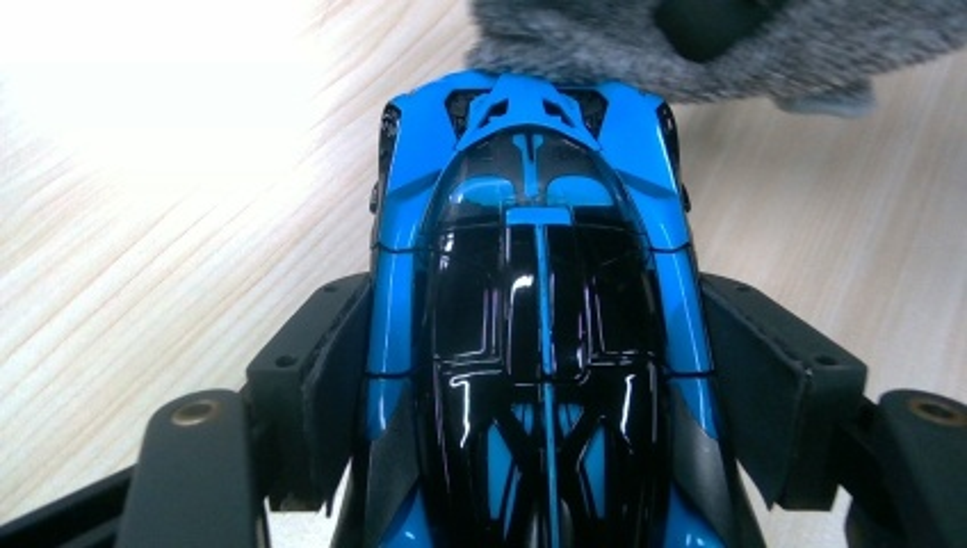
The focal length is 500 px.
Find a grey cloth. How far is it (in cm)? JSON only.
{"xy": [831, 42], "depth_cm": 12.0}
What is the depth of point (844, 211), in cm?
19.5
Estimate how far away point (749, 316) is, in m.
0.073
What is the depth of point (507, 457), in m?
0.069
